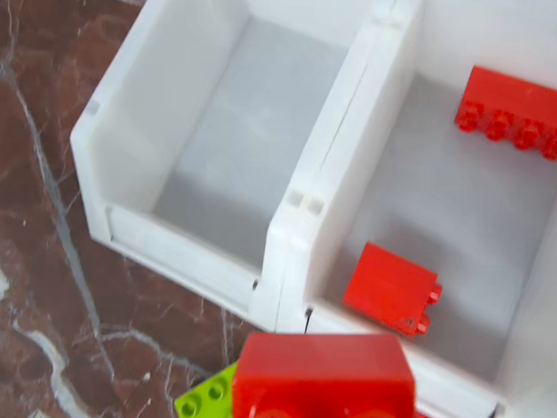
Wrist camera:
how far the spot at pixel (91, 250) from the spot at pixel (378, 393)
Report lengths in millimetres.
264 millimetres
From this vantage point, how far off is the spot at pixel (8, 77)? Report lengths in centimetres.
35.1 centimetres
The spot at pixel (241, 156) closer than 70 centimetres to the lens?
yes
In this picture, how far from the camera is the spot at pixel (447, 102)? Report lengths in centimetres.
26.6 centimetres
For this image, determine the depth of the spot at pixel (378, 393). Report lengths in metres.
0.074 metres
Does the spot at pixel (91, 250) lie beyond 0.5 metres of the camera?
no
